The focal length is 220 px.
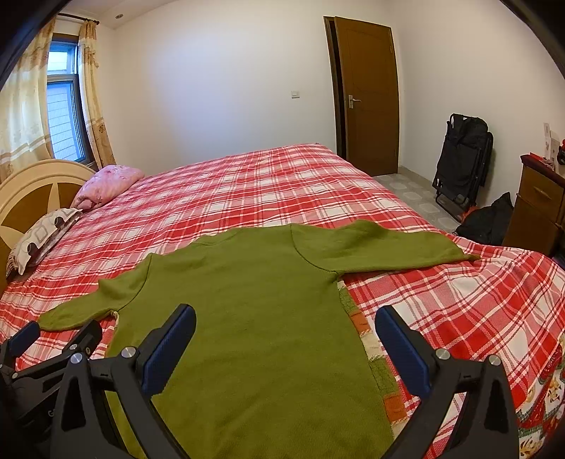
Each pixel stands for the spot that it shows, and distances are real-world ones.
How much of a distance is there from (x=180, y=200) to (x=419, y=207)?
6.334ft

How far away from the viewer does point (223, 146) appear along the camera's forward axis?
83.22 inches

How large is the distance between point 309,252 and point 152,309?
30.7 cm

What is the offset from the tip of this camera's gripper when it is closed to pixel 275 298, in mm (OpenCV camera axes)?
(-15, 48, 196)

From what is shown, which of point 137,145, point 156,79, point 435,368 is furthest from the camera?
point 137,145

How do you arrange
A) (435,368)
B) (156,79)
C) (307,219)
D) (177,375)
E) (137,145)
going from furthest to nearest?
1. (137,145)
2. (156,79)
3. (307,219)
4. (177,375)
5. (435,368)

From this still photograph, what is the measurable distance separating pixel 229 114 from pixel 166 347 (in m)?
2.386

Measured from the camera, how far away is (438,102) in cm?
144.3

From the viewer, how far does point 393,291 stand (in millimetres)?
306

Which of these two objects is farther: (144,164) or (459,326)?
(144,164)

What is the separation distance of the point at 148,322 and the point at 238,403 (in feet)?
0.679

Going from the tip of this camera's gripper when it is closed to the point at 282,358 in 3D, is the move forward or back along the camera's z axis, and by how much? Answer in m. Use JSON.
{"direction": "forward", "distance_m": 0.115}

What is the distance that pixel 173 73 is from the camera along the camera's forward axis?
151.5 centimetres

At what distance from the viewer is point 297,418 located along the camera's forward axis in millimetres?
179

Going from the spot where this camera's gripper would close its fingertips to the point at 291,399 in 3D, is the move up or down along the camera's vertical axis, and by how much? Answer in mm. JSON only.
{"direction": "down", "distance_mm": 139}

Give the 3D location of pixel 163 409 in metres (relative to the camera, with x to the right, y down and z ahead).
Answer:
(-0.152, 0.208, 0.179)

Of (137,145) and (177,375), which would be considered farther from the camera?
(137,145)

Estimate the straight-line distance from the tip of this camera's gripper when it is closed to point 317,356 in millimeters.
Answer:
158

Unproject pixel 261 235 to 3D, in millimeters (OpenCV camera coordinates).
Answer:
(-52, -16, 465)

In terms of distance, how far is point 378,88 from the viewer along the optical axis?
72.90 inches

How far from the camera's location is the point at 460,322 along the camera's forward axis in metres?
0.231

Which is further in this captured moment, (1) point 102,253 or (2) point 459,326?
(1) point 102,253

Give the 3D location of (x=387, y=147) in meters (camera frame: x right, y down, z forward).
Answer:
(1.266, -1.197, 2.296)

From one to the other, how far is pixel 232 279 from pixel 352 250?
0.224 m

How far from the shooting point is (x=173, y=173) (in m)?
1.252

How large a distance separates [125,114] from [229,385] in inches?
106.77

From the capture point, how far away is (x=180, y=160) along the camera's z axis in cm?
207.6
